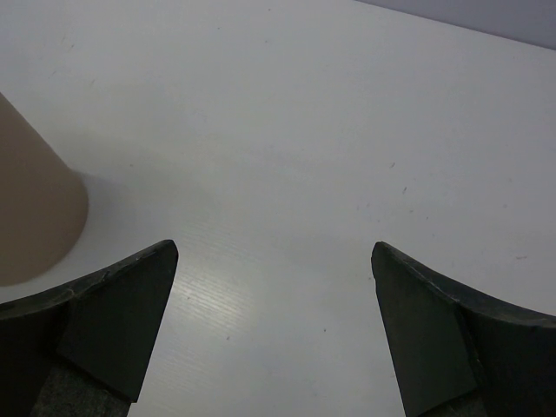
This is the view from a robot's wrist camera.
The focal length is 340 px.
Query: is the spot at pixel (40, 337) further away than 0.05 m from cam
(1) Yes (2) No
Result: 1
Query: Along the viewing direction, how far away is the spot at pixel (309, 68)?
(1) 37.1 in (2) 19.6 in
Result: 2
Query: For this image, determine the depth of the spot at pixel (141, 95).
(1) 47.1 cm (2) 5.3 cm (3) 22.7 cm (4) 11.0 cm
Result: 1
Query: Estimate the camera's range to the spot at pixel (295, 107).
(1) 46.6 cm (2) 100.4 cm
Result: 1
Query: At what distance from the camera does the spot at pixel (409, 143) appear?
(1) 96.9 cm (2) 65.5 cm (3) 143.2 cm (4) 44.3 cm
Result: 4
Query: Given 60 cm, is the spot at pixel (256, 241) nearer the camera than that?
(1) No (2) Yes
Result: 2
